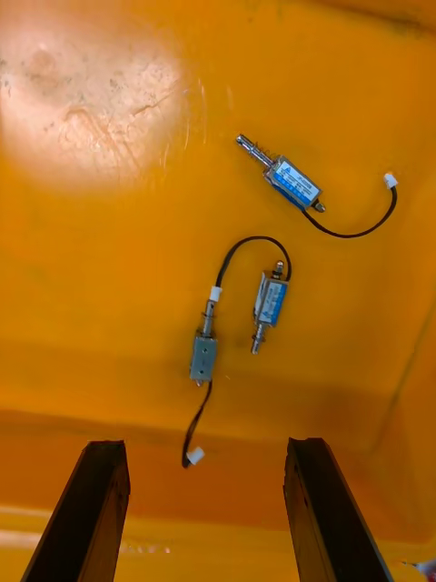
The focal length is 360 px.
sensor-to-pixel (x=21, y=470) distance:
8 in
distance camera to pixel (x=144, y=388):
9 in
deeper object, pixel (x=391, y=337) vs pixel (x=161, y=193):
pixel (x=391, y=337)
